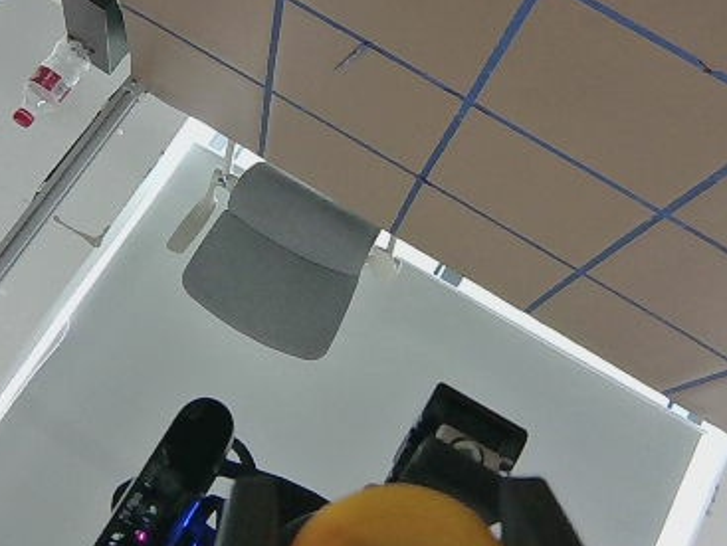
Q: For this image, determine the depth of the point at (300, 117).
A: About 125.2 cm.
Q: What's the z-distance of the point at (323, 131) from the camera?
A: Roughly 125.0 cm from the viewpoint.
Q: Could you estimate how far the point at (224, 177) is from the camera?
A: Looks like 244.0 cm.
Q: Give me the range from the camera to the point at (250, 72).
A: 120.4 cm from the camera.
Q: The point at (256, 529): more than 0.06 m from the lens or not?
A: yes
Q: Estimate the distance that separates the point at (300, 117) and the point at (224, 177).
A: They're about 122.2 cm apart.
